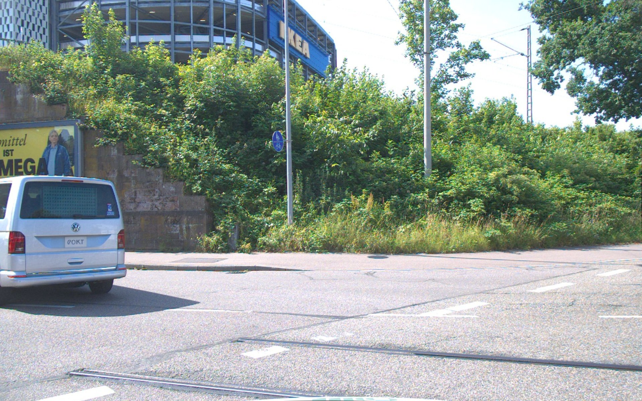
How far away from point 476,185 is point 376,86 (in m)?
11.9

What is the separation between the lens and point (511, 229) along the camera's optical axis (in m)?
18.1

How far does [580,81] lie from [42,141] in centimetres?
3550

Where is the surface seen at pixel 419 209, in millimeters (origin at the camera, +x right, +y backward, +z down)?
(3155, -18254, 383)

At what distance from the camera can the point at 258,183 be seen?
18.9 metres

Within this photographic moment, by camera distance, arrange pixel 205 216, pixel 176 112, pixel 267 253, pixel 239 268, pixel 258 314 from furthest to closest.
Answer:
pixel 176 112 > pixel 205 216 > pixel 267 253 > pixel 239 268 > pixel 258 314

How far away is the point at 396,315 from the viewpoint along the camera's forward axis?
7.42 metres

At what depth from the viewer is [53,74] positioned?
790 inches

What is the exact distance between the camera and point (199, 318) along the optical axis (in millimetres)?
7387

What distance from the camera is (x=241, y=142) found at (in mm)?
19782

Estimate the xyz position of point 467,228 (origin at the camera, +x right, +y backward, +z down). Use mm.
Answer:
(4597, -17511, 955)

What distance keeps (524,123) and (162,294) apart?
38.5m

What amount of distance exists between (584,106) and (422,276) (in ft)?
109

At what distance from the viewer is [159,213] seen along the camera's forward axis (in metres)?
17.3

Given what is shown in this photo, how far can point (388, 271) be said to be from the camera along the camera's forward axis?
12.8 m

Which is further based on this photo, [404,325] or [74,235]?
[74,235]

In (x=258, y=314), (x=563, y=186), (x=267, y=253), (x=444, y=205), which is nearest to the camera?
(x=258, y=314)

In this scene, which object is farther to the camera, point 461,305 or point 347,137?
point 347,137

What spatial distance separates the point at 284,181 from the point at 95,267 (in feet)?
36.0

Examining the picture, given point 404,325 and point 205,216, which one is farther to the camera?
point 205,216

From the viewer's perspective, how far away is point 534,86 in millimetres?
37626

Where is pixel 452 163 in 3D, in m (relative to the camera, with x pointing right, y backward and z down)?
(4.88, -20.84, -1.25)

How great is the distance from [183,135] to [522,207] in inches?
500
